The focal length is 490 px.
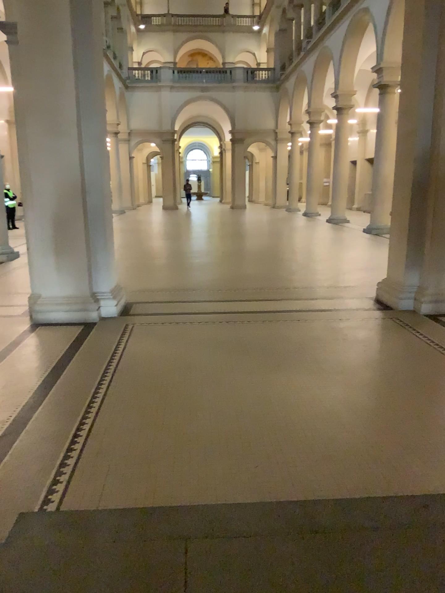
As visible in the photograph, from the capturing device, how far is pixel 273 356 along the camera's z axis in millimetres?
4316

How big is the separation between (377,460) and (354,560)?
773 millimetres

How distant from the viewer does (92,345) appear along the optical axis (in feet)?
15.2

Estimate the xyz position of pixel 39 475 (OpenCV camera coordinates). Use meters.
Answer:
(-0.95, 0.97, 2.58)

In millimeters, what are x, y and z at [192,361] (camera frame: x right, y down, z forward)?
(-250, 612, 4223)

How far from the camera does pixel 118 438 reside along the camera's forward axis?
117 inches

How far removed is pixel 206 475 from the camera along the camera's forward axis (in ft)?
8.50

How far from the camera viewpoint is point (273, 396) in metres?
3.53

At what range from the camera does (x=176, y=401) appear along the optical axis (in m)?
3.47

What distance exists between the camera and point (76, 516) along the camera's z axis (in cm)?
227

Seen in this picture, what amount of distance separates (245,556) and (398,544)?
2.16 feet

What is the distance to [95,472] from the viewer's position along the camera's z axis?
261cm

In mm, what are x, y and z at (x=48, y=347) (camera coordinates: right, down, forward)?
(-1603, 533, 4566)

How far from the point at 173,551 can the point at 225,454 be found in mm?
772

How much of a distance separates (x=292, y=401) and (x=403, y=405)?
748 millimetres

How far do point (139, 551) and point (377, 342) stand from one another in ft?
10.4

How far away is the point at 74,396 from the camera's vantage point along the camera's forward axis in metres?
3.53
